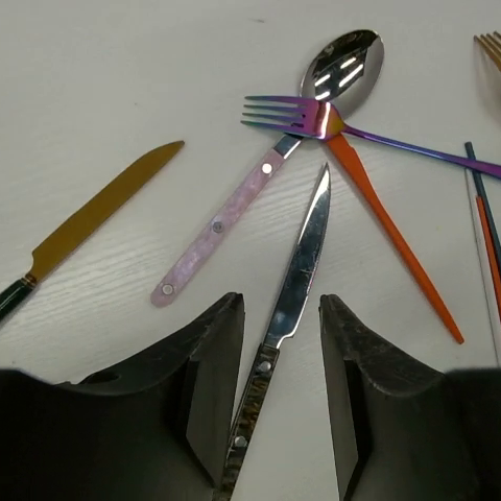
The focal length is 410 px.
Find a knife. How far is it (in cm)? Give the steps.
Pixel: (82, 223)
Opposite edges: (53, 232), (72, 252)
Span in pixels = √((72 − 53)² + (252 − 232)²) = 28 px
True span ≈ 1.4 cm
Distance from the camera = focal length × true span ÷ span in pixels = 410 × 1.4 ÷ 28 = 20.5 cm
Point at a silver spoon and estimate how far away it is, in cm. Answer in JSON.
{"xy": [333, 77], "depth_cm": 24.3}
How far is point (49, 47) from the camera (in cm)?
22.4
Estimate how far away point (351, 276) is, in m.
0.264
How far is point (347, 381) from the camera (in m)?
0.080
